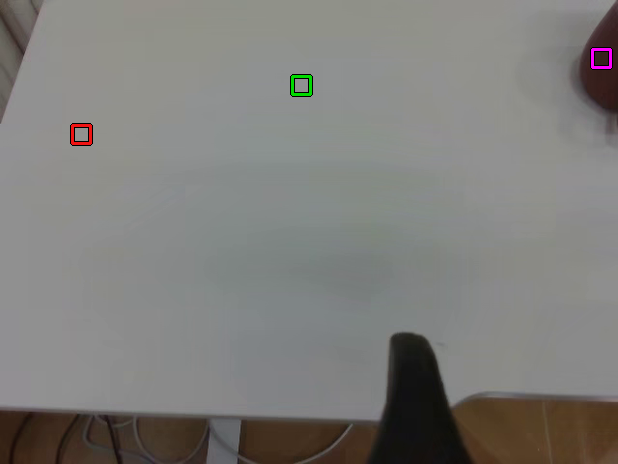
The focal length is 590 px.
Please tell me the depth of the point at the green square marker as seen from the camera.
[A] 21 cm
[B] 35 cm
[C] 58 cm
C
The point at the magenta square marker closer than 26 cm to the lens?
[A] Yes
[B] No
B
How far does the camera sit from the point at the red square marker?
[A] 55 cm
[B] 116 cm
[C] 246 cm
A
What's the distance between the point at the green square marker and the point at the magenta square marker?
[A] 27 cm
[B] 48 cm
A
